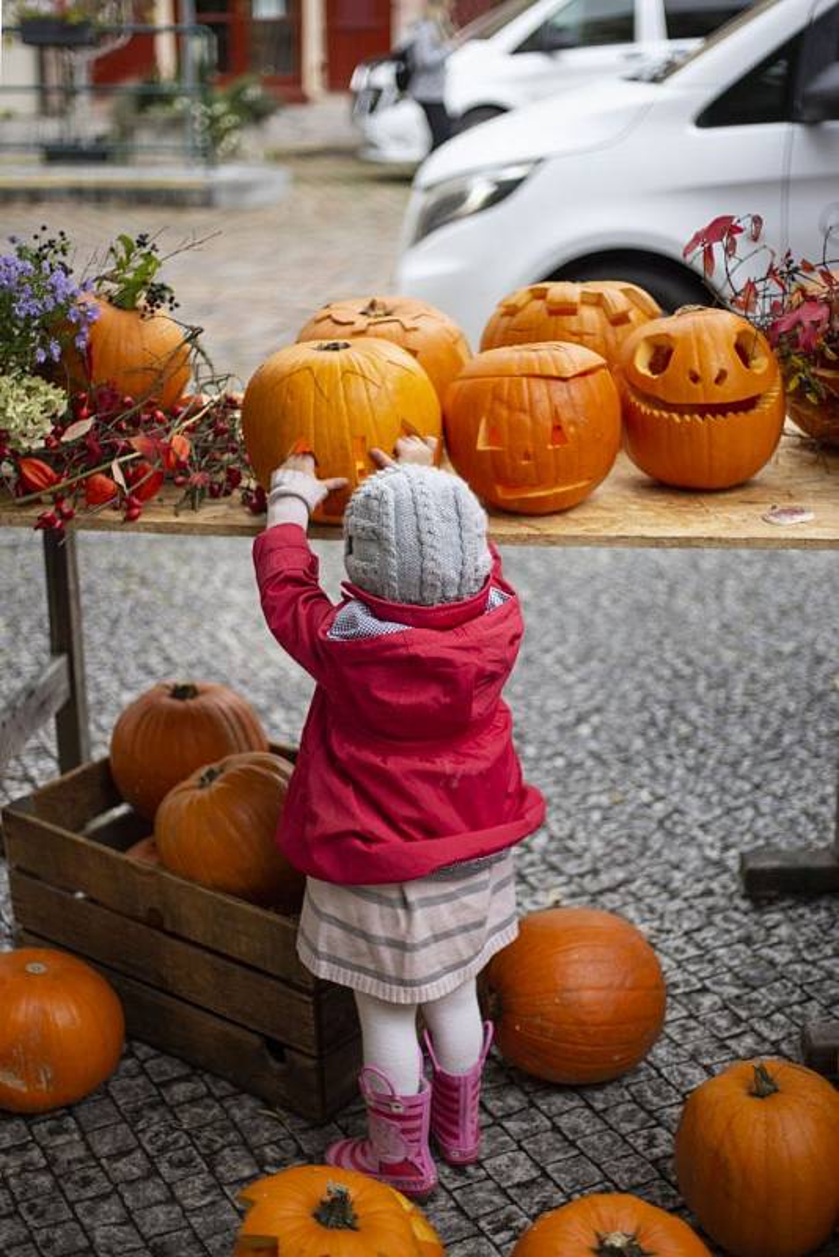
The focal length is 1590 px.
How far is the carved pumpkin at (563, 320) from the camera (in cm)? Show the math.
Edges: (506, 296), (658, 317)
Physical size ≈ 30.7 cm
Size in the image = √((658 − 506)² + (317 − 296)²) = 153 px
Distance from the camera = focal length × physical size ÷ size in the image = 1590 × 30.7 ÷ 153 = 319.0 cm
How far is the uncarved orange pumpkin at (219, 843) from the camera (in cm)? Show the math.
Edges: (260, 752), (260, 906)
Physical size ≈ 29.4 cm
Size in the image = 906 − 752 = 154 px
Distance from the camera = focal length × physical size ÷ size in the image = 1590 × 29.4 ÷ 154 = 303.5 cm
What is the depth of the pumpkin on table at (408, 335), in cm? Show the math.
Edges: (320, 307), (463, 367)
Physical size ≈ 30.6 cm
Size in the image = √((463 − 320)² + (367 − 307)²) = 155 px
Distance from the camera = focal length × physical size ÷ size in the image = 1590 × 30.6 ÷ 155 = 313.9 cm
